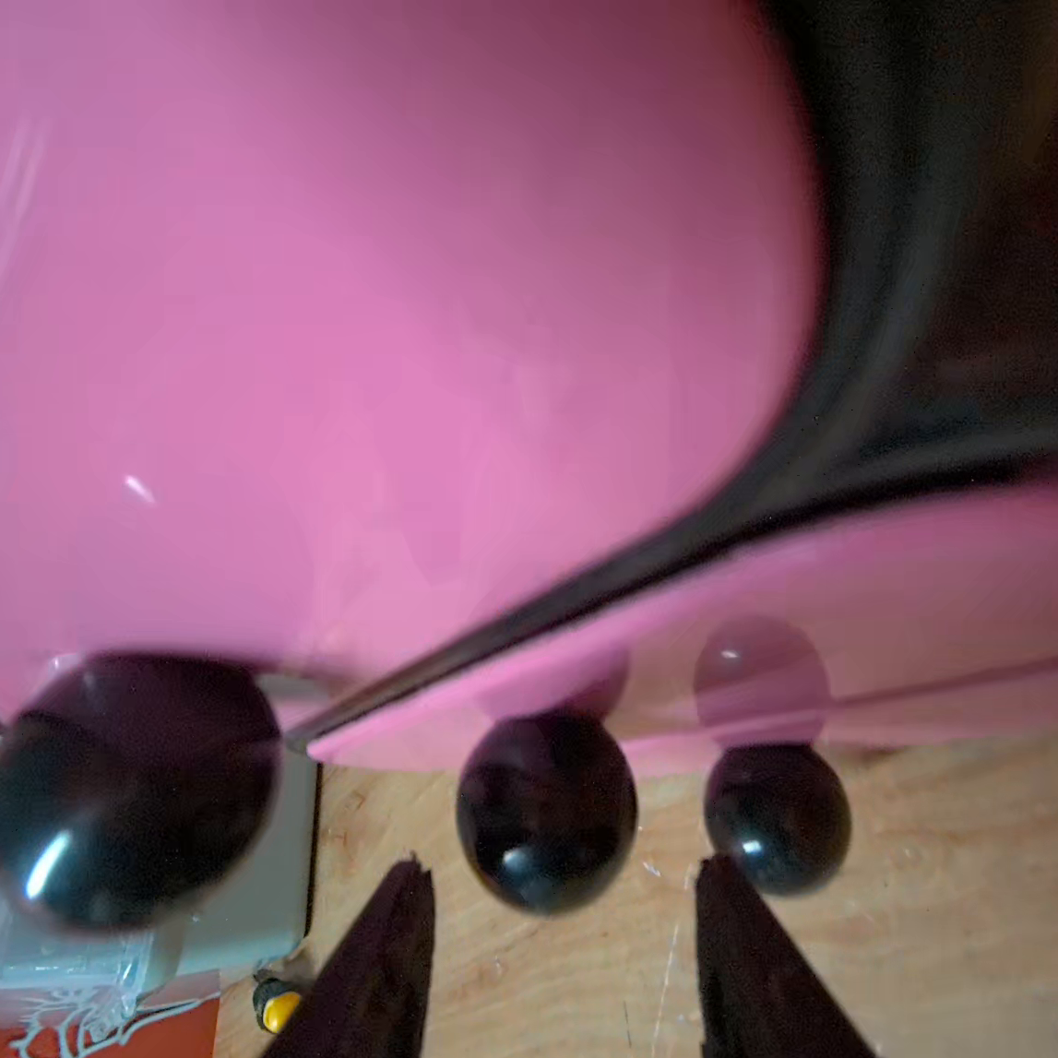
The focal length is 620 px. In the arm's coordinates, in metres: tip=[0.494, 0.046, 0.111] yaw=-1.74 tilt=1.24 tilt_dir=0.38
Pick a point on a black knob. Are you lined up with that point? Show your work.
Black knob: at (545, 790)
Spot straight below the gripper: (565, 893)
Gap right in the picture ≈ 0.007 m (measured parallel to the ground, though from here the point appears left of the landing spot)
Gap up in the picture ≈ 0.012 m
Picture right, in the arm's axes = (cos(yaw), sin(yaw)) = (cos(-1.74), sin(-1.74)) = (-0.168, -0.986)
Picture up, in the arm's axes = (-sin(yaw), cos(yaw)) = (0.986, -0.168)
Move = gap right * picture right + gap up * picture up = 0.007 * (-0.168, -0.986) + 0.012 * (0.986, -0.168) = (0.011, -0.009) m
New position = tip + move = (0.494, 0.046) + (0.011, -0.009) = (0.505, 0.037) m
Distance to move = sqrt(0.011^2 + (-0.009)^2) = 0.014 m
Lined up (within 0.02 m)? 0.014 < 0.02, so yes
